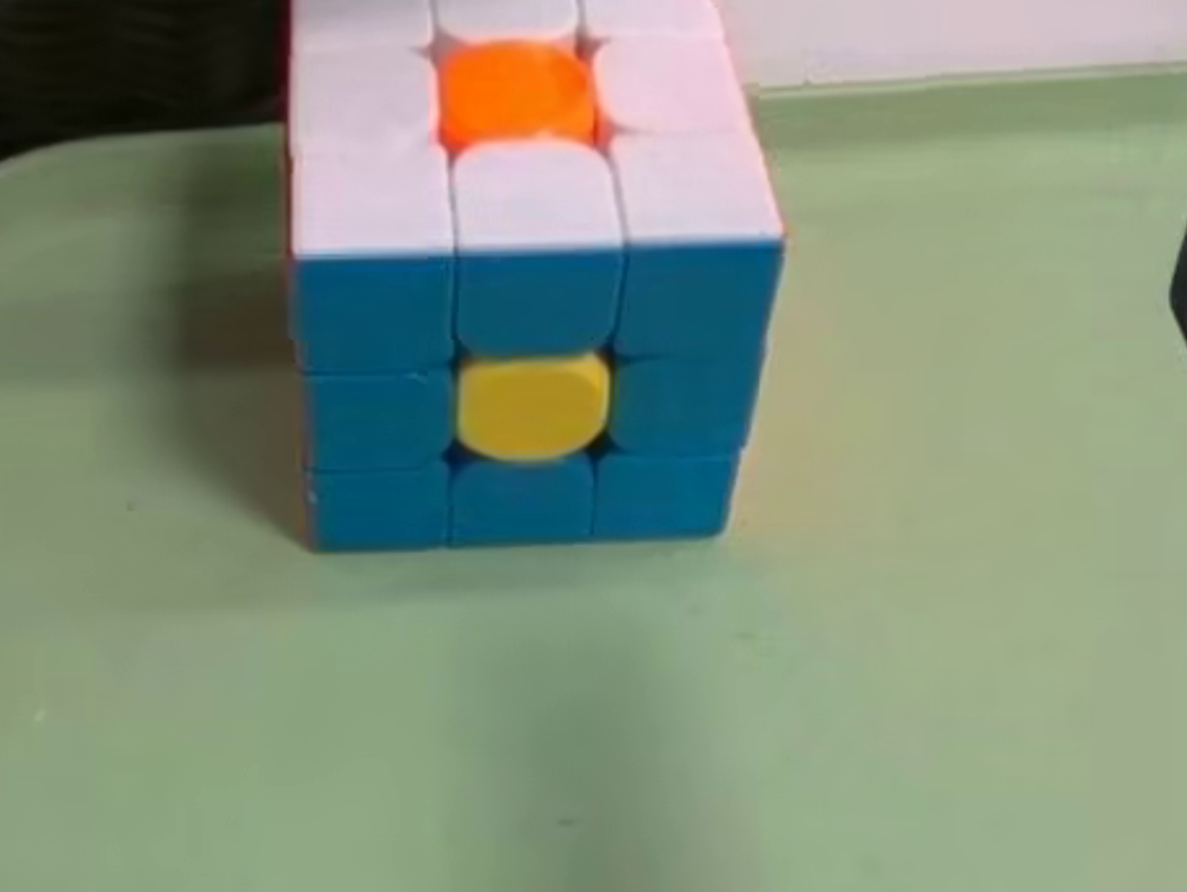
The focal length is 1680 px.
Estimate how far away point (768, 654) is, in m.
0.212
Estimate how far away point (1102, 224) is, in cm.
26.9
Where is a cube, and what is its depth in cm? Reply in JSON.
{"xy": [530, 252], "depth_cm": 18.5}
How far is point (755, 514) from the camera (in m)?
0.228
